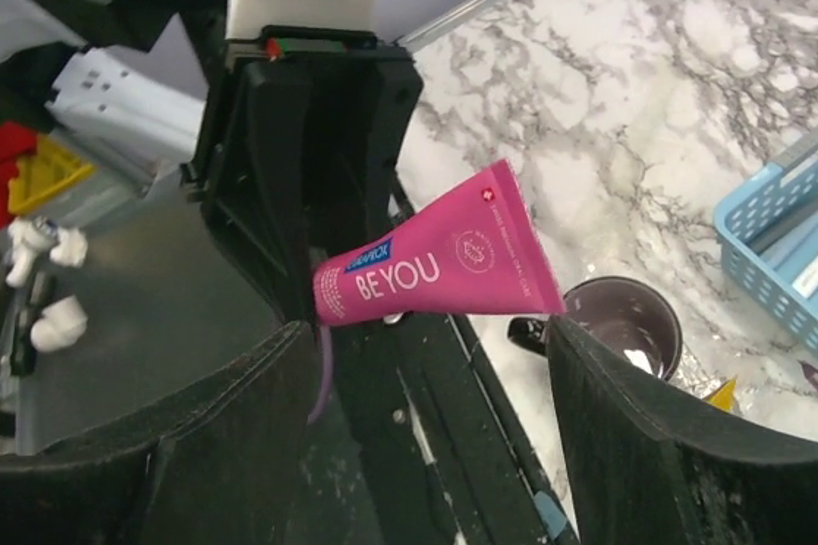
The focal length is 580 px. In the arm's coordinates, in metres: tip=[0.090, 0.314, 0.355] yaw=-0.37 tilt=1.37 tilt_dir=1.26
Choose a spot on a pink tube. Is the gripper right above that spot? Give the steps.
Pink tube: at (466, 257)
Where the gripper would land: (585, 480)
Error right in the picture ≈ 0.005 m (measured in the arm's xy plane; from this camera angle, the point appears left of the landing spot)
Error up in the picture ≈ 0.028 m
Picture right, in the arm's axes = (cos(yaw), sin(yaw)) = (cos(-0.37), sin(-0.37)) = (0.932, -0.362)
Picture up, in the arm's axes = (-sin(yaw), cos(yaw)) = (0.362, 0.932)
Move = error right · picture right + error up · picture up = 0.005 · (0.932, -0.362) + 0.028 · (0.362, 0.932) = (0.015, 0.024) m
New position = tip + move = (0.090, 0.314) + (0.015, 0.024) = (0.105, 0.338) m
Distance to move = √(0.015² + 0.024²) = 0.028 m
Lined up (within 0.02 m)? 0.028 ≥ 0.02, so no
